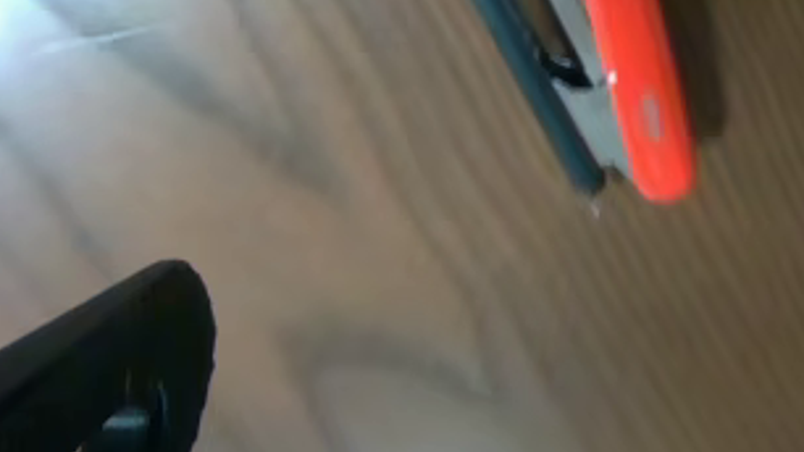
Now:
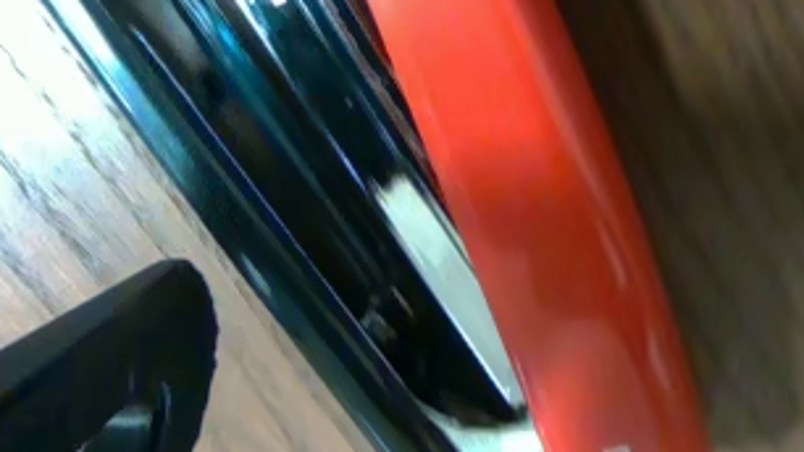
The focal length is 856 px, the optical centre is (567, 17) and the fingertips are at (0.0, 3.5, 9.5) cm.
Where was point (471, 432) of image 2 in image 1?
[570, 89]
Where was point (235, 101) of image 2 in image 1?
out of view
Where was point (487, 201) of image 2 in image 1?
out of view
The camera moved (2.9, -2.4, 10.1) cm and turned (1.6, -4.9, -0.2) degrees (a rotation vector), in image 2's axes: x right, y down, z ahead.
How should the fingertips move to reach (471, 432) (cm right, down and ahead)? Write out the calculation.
Same point in image 1: (570, 89)
Lens distortion: small
Without the rotation = (570, 89) rotated by (-1.6, 4.9, 0.2) degrees = (643, 114)
Parallax in y = 114 - 432 = -318 px
Pixels from centre = 114 - 17 = 97 px
Depth = (focal length * move down - pixels from centre * move ahead) / parallax = (856 * (-2.4) - 97 * 10.1) / (-318) = (-2054.4 - 979.7) / (-318) = -3034.1 / (-318) = 9.5 cm
Right of the camera = (x - centre x) * depth / focal length = (471 - 567) * 9.5 / 856 = -1.1 cm
Down from the camera = (y - centre y) * depth / focal length = (432 - 17) * 9.5 / 856 = 4.6 cm
Offset = (right, down, depth) - fingertips = (-1.1, 4.6, 9.5) - (0.0, 3.5, 9.5) = (-1.1, 1.1, 0.0) cm
Between the fingers? maybe
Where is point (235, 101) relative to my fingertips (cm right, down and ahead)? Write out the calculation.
Same point in image 1: out of view, so can't triangulate
Depth: about 8.0 cm
Right of the camera = (x - centre x) * depth / focal length = (235 - 567) * 8.0 / 856 = -3.1 cm
Down from the camera = (y - centre y) * depth / focal length = (101 - 17) * 8.0 / 856 = 0.8 cm
Offset = (right, down, depth) - fingertips = (-3.1, 0.8, 8.0) - (0.0, 3.5, 9.5) = (-3.1, -2.7, -1.5) cm
Between the fingers? no
